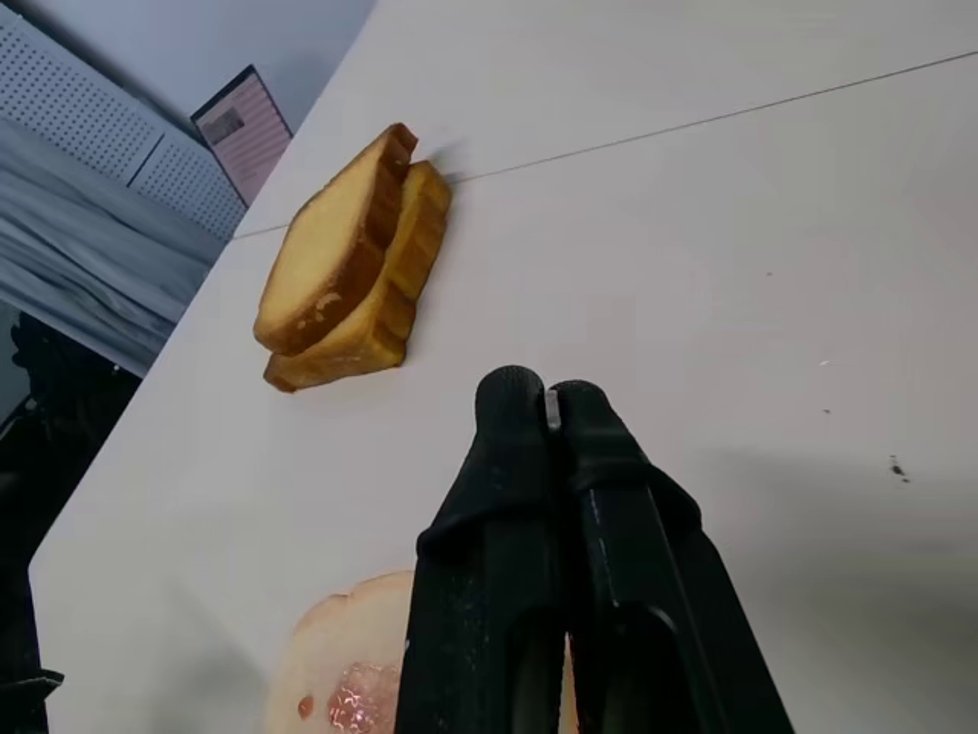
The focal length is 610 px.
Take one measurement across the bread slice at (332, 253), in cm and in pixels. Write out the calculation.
True size ≈ 15.0 cm
Edges: (283, 352), (397, 124)
Apparent size = √((397 - 283)² + (352 - 124)²) = 255 px
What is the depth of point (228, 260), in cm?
60.2
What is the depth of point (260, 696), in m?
0.238
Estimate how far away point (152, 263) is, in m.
1.177
